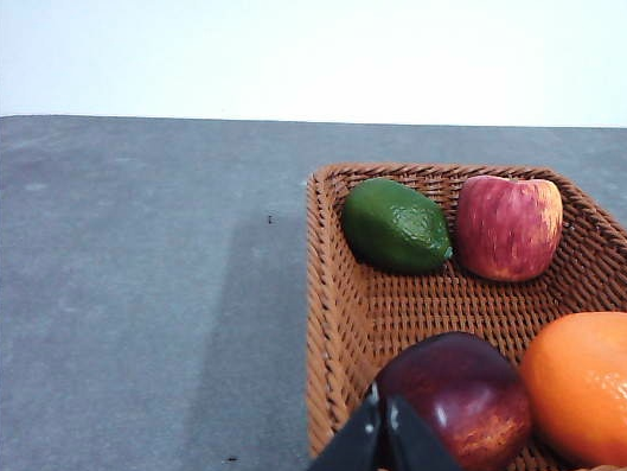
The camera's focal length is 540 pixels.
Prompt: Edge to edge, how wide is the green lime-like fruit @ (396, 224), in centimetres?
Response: 7.9 cm

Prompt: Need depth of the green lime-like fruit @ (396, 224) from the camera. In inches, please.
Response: 13.7 in

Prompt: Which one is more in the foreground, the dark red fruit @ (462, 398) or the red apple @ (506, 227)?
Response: The dark red fruit

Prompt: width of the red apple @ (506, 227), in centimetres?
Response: 6.6 cm

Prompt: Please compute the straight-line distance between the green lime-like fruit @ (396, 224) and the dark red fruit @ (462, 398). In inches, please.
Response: 6.7 in

